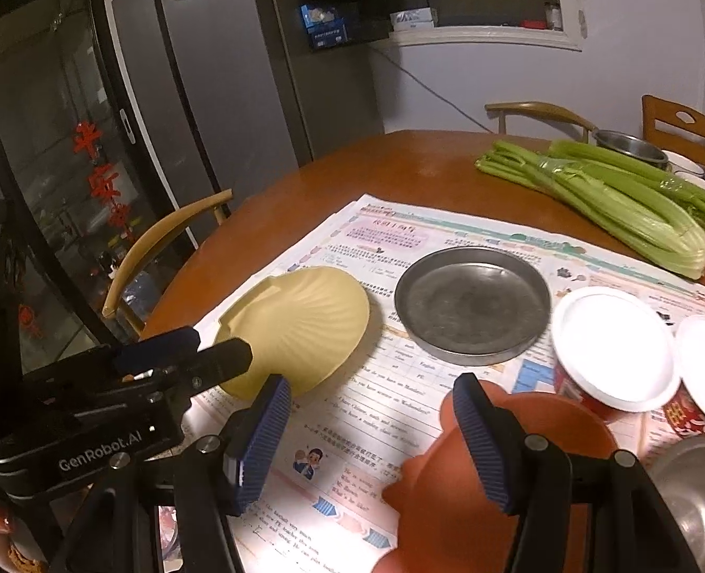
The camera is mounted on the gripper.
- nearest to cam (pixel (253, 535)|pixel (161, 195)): pixel (253, 535)
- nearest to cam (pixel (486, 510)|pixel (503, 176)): pixel (486, 510)
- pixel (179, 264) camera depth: 177 cm
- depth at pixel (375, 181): 53 cm
